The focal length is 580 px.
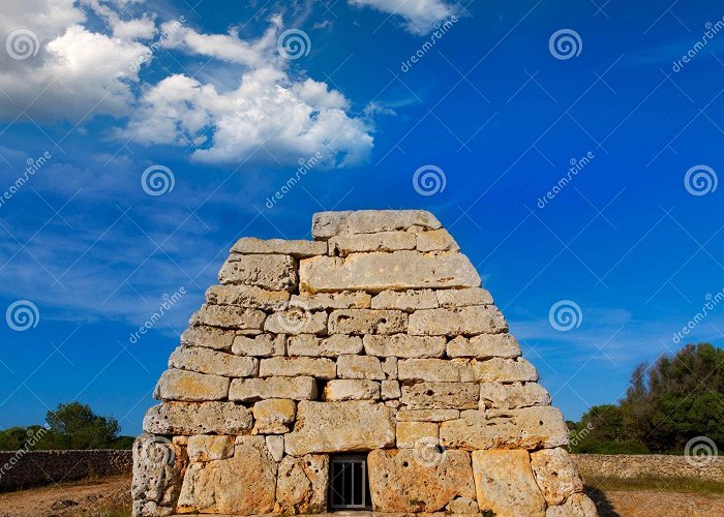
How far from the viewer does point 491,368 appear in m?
6.05

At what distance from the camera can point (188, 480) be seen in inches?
225

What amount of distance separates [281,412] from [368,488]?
1187 millimetres

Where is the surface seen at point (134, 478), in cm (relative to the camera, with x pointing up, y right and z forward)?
(-216, -223, 567)

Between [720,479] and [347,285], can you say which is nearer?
[347,285]

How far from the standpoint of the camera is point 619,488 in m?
17.3

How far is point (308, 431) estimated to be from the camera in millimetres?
5887

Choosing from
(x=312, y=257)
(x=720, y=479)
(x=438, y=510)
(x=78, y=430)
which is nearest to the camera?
(x=438, y=510)

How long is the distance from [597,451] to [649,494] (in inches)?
480

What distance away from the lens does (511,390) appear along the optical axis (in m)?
5.95

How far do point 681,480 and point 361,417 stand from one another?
695 inches

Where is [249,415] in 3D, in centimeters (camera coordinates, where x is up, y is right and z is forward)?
(-161, -115, 593)

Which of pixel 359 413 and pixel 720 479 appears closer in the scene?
pixel 359 413

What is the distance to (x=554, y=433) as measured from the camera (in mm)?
5766

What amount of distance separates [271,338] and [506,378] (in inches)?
99.2

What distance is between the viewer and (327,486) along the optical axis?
579 cm

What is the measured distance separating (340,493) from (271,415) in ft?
3.59

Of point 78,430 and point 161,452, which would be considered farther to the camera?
point 78,430

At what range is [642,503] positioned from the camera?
13.6m

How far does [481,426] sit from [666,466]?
58.7 feet

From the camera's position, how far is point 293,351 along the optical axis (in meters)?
6.19

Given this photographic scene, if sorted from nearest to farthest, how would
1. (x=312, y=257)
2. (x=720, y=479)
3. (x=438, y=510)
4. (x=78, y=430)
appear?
(x=438, y=510)
(x=312, y=257)
(x=720, y=479)
(x=78, y=430)

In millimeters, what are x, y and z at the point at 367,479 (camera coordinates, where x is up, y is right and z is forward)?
(-2271, 59, 5941)
